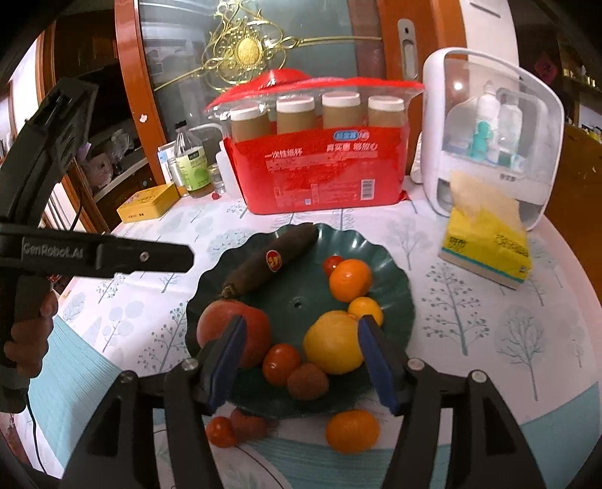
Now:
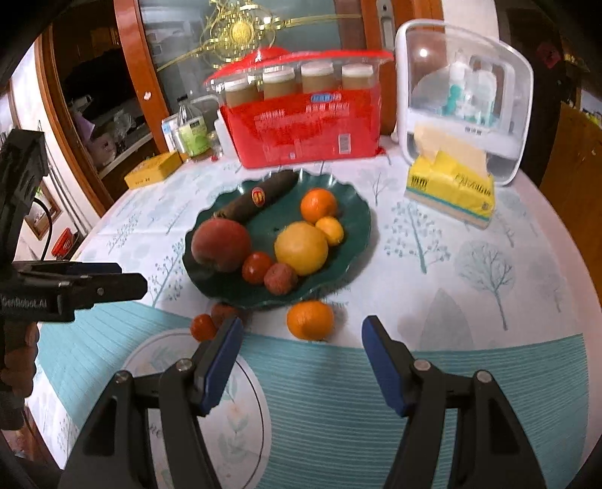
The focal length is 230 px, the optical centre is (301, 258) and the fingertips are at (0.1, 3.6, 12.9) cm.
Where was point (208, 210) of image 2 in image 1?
[212, 271]
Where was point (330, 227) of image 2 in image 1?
[366, 310]
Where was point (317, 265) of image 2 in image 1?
[354, 364]
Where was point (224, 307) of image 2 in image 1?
[246, 418]
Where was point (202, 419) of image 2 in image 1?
out of view
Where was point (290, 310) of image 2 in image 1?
[329, 425]
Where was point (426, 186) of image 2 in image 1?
[464, 247]
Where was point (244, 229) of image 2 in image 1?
[263, 314]
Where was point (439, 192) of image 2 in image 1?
[477, 254]
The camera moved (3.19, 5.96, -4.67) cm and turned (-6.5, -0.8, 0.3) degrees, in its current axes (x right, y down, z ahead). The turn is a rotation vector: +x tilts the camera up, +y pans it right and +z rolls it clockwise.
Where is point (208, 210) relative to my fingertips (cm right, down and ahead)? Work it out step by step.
In image 1: (212, 271)
Lens distortion: too large to triangulate
Depth by eye ≈ 32.2 cm
Right of the camera ≈ -14.1 cm
Down from the camera ≈ -7.3 cm
From the fingertips = (right, down, depth) − fingertips = (-14.1, -7.3, 32.2) − (0.1, 3.6, 12.9) = (-14.2, -10.9, 19.3) cm
If I closed now, would that point be between the fingertips? no
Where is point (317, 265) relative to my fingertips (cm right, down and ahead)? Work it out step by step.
In image 1: (354, 364)
Lens distortion: too large to triangulate
Depth by eye ≈ 22.0 cm
Right of the camera = (x − centre x) × depth ÷ focal length = (317 − 301) × 22.0 ÷ 230 = 1.5 cm
Down from the camera = (y − centre y) × depth ÷ focal length = (265 − 258) × 22.0 ÷ 230 = 0.7 cm
From the fingertips = (right, down, depth) − fingertips = (1.5, 0.7, 22.0) − (0.1, 3.6, 12.9) = (1.4, -2.9, 9.1) cm
If I closed now, would that point be between the fingertips? no
